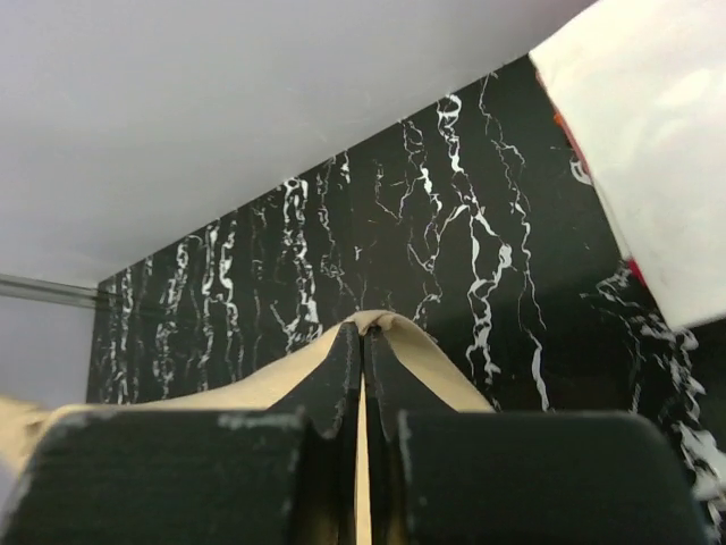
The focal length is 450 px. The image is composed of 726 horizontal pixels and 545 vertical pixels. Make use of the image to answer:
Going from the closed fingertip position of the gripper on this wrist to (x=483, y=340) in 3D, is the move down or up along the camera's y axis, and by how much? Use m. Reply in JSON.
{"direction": "down", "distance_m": 0.033}

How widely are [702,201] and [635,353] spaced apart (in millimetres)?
111

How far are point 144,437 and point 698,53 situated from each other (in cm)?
35.7

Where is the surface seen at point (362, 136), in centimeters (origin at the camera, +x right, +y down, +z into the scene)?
(-0.6, -15.9, 50.2)

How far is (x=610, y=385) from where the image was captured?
0.312 m

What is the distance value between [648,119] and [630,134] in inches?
0.50

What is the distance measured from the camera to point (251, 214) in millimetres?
596

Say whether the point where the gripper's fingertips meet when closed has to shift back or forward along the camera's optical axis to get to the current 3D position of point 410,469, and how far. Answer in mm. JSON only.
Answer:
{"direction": "back", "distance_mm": 117}

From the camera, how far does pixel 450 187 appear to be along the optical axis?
42.5 centimetres

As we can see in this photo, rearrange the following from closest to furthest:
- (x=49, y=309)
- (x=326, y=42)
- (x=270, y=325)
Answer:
(x=326, y=42) < (x=270, y=325) < (x=49, y=309)

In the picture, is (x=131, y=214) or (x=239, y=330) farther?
(x=131, y=214)

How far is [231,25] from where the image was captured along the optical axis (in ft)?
1.142

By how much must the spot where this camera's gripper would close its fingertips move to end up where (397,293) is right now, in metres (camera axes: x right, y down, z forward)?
(0.031, -0.004, 0.284)

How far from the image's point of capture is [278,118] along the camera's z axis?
18.10 inches

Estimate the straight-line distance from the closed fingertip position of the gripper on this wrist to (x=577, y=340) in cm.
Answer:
24.3

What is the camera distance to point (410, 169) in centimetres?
45.7

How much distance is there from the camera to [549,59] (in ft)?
1.059

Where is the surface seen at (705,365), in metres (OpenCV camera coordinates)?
(0.218, 0.056, 0.283)

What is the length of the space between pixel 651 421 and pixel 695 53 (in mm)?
235

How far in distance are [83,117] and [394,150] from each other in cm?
30.7

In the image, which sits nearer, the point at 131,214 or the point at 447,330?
the point at 447,330

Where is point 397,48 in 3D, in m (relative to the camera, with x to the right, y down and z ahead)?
(0.027, -0.202, 0.390)

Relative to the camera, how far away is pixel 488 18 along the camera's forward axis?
37.1cm

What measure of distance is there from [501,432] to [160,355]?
698 millimetres

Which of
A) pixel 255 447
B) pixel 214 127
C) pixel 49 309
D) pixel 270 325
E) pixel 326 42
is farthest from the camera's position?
pixel 49 309

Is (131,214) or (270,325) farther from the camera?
(131,214)

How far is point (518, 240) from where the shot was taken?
0.374 meters
